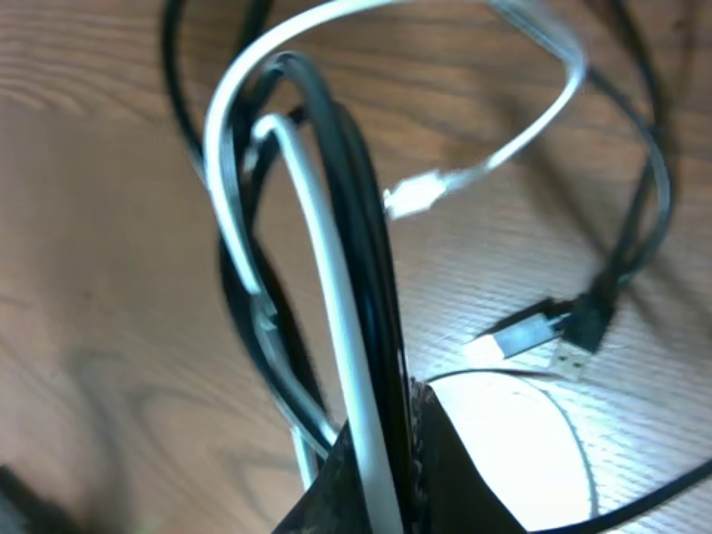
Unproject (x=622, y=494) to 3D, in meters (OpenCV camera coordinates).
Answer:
(0.112, 0.095, 0.194)

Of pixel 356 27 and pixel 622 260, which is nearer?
pixel 622 260

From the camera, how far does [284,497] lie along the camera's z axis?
309 millimetres

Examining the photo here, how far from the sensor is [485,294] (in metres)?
0.218

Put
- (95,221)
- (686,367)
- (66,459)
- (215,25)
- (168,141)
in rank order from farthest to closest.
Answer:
1. (66,459)
2. (95,221)
3. (168,141)
4. (215,25)
5. (686,367)

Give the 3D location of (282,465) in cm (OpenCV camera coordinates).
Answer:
(-4.5, 12.4, 30.5)

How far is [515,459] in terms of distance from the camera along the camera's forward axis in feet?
0.717

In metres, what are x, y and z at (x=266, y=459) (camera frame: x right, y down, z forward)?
(-0.057, 0.123, 0.314)

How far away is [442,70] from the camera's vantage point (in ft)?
0.714

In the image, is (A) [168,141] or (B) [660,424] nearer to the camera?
(B) [660,424]

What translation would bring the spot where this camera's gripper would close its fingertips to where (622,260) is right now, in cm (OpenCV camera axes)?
(10.0, -3.7, 8.9)

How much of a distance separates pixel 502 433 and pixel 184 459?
250 millimetres

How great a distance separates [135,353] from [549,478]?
12.21 inches

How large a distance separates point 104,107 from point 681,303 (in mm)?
390

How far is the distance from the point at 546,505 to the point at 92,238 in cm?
37.4

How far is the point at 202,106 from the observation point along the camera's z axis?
1.015ft

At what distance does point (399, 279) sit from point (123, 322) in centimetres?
25.2

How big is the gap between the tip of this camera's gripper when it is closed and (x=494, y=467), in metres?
0.156

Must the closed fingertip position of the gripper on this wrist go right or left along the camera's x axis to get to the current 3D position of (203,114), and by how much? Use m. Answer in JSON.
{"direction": "left", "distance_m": 0.102}

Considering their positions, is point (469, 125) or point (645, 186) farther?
point (469, 125)

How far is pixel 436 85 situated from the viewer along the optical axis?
22.0 centimetres

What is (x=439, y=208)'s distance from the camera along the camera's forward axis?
0.226m

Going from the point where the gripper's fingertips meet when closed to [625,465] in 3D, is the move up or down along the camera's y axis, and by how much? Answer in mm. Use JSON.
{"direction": "down", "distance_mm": 48}

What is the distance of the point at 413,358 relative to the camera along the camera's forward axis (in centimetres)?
24.3

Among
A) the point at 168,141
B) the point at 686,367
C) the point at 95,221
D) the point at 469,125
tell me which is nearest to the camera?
the point at 686,367

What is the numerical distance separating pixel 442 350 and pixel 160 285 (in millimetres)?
220

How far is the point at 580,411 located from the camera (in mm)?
200
